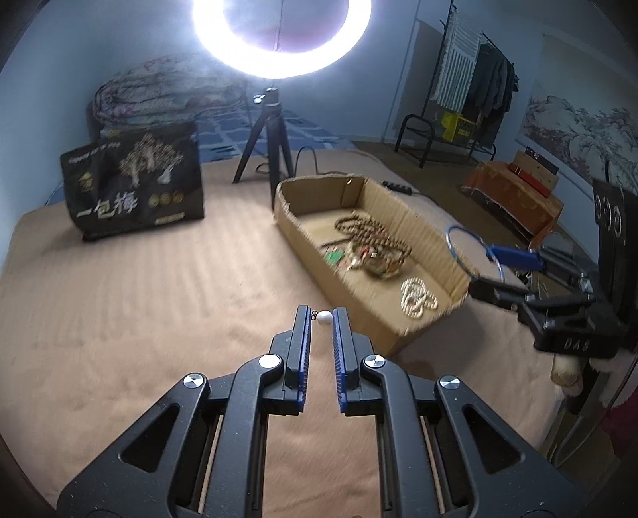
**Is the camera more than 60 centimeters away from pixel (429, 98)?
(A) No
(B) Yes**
(B) Yes

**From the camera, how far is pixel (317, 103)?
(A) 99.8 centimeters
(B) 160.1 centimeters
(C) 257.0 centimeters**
(B) 160.1 centimeters

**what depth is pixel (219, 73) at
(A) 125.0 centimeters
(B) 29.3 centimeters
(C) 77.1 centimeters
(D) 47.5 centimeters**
(C) 77.1 centimeters

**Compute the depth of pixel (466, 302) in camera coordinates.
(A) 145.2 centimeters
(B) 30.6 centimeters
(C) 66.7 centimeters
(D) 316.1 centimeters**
(B) 30.6 centimeters

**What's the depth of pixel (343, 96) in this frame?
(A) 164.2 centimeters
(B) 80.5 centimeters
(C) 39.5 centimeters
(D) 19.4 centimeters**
(A) 164.2 centimeters

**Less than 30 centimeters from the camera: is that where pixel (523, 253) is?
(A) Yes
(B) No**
(A) Yes

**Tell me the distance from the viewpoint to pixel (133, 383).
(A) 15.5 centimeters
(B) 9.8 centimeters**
(A) 15.5 centimeters

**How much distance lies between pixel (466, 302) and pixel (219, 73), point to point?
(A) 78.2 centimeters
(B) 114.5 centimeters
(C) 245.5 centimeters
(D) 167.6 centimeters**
(B) 114.5 centimeters

